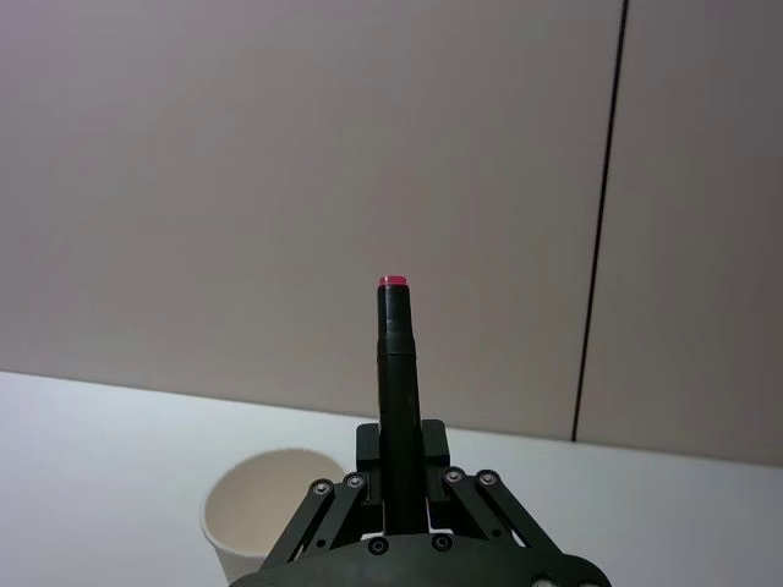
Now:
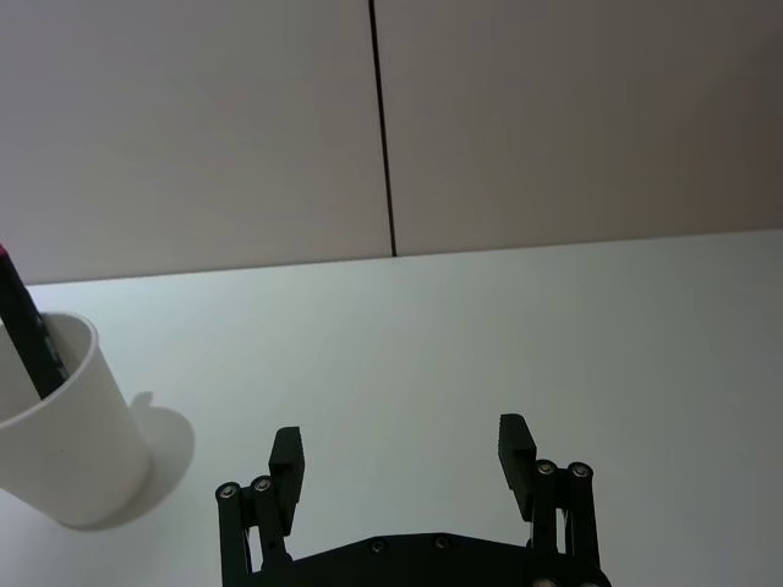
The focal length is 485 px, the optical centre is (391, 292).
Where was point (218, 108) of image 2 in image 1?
[442, 286]
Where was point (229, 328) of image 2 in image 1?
hidden
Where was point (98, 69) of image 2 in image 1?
[358, 243]
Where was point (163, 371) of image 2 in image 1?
hidden
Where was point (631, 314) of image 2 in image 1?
out of view
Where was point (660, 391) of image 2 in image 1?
out of view
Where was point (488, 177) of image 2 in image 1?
[682, 390]
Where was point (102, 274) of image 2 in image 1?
[293, 401]
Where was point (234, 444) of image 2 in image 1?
out of view
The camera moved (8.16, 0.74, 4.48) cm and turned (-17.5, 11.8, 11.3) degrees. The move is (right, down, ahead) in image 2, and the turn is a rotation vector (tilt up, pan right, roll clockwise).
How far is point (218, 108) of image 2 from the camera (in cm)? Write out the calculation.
In image 1: (442, 286)
Lens distortion: small
Without the rotation = (442, 286) rotated by (17.5, -11.8, -11.3) degrees = (324, 132)
Parallax in x = 324 - 218 = 106 px
Pixels from centre = 324 - 391 = -67 px
Depth = (focal length * move right - pixels from centre * move ahead) / parallax = (485 * 8.16 - (-67) * 4.48) / 106 = (3957.6 - (-300.16)) / 106 = 4257.76 / 106 = 40.2 cm
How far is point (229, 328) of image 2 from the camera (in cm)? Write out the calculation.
In image 1: hidden, so can't triangulate
Estimated depth ~ 42.5 cm
